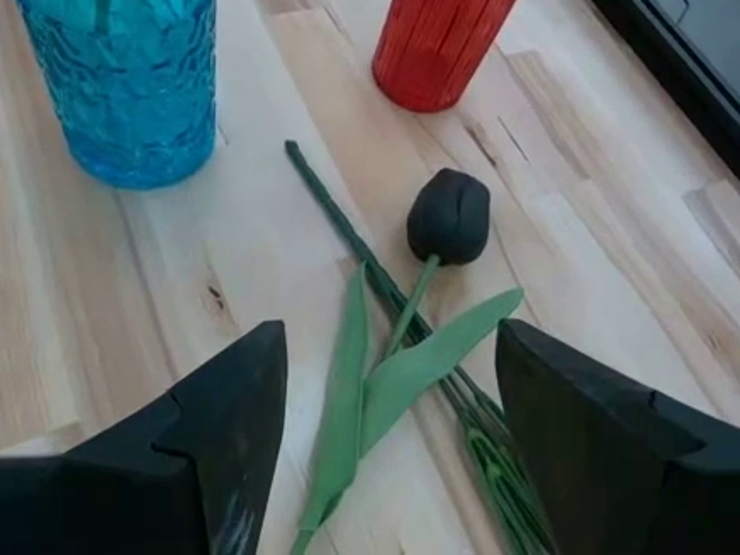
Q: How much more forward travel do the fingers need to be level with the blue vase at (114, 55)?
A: roughly 8 cm
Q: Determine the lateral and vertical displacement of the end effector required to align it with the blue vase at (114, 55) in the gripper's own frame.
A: left 8 cm, then up 5 cm
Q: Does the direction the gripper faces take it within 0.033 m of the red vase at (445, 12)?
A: no
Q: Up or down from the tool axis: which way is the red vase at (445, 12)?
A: up
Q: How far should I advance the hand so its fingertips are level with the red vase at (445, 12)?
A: roughly 17 cm
